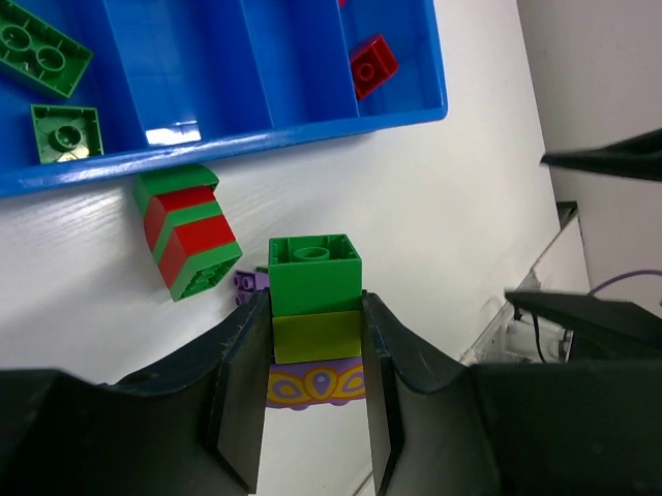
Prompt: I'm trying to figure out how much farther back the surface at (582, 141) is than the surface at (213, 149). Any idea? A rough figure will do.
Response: 47 cm

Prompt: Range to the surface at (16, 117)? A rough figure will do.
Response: 23 cm

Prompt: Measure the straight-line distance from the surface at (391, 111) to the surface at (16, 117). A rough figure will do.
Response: 29 cm

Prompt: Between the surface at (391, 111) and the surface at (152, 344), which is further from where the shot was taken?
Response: the surface at (391, 111)

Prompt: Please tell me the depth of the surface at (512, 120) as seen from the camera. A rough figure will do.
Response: 61 cm

